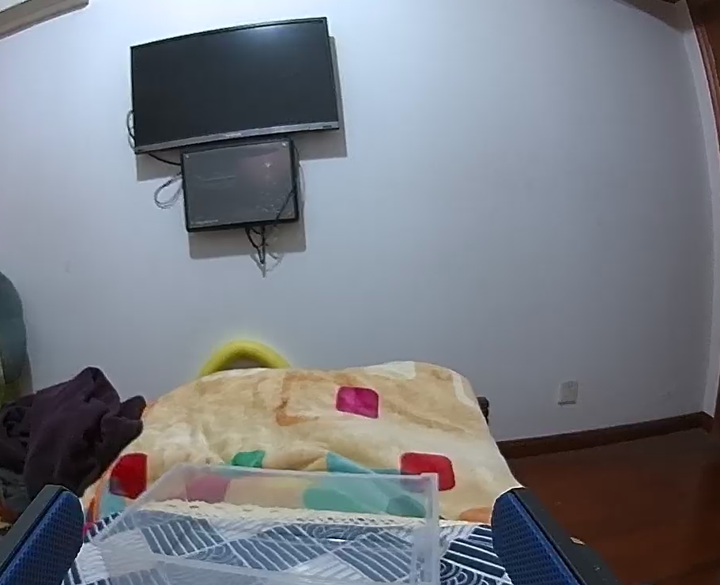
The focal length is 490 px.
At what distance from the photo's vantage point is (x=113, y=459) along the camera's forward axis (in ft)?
2.609

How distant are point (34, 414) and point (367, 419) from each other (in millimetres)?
707

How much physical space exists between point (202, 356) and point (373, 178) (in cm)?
88.2

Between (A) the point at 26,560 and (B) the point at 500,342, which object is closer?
(A) the point at 26,560

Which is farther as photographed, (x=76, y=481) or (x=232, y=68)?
(x=232, y=68)

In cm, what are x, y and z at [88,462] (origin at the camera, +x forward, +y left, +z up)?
(76.2, 49.9, -30.6)

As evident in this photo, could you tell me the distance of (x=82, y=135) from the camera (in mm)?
1575

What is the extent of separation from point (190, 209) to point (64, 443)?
3.289 feet

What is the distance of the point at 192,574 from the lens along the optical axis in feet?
0.895

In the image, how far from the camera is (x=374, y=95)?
5.431 feet

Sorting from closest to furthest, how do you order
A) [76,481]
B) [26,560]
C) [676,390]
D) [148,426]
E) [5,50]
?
[26,560]
[76,481]
[148,426]
[5,50]
[676,390]

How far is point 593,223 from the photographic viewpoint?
176.5cm

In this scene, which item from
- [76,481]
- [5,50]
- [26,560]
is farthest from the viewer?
[5,50]

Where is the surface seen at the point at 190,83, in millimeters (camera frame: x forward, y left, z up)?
(1530, 560, 751)

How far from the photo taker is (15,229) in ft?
5.166

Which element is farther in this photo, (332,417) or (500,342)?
(500,342)

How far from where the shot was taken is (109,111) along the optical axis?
5.170ft

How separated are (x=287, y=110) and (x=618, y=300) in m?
1.453

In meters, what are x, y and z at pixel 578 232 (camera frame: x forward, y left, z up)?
(1.764, -0.851, 0.253)

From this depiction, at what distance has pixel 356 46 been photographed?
5.354 feet

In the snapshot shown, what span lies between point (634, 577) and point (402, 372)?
3.064 feet

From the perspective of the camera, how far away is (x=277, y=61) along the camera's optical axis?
155.1 cm

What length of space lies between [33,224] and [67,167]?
0.261m
